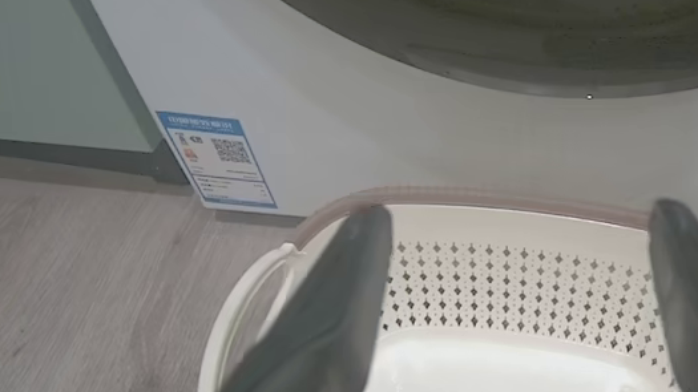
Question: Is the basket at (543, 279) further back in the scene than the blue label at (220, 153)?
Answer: no

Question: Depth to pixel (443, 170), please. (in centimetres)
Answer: Looks like 54.1 centimetres.

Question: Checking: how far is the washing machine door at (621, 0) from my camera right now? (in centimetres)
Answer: Somewhere near 33.9 centimetres.

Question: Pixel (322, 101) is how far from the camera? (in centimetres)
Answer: The camera is 52.2 centimetres from pixel (322, 101).

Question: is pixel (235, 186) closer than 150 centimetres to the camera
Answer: yes

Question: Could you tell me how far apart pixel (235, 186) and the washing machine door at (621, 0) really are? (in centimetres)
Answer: Approximately 40.5 centimetres.

